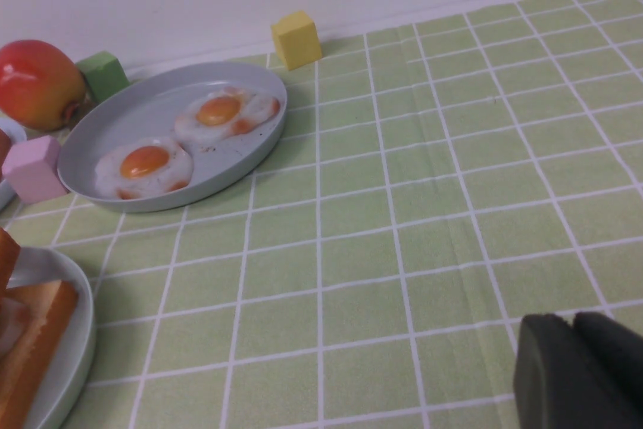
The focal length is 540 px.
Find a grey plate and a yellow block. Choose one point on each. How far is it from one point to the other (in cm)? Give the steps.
Grey plate: pixel (134, 113), depth ~ 48.7 cm
Yellow block: pixel (296, 33), depth ~ 48.1 cm
Difference in the image plane ~ 16.1 cm
Depth difference = 48.7 - 48.1 = 0.6 cm
Distance = sqrt(difference in the image plane**2 + depth difference**2) = sqrt(16.1**2 + 0.6**2) = 16.1 cm
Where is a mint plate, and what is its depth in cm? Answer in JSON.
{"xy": [71, 358], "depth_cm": 30.1}
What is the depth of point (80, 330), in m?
0.314
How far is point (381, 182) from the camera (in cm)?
36.3
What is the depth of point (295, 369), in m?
0.273
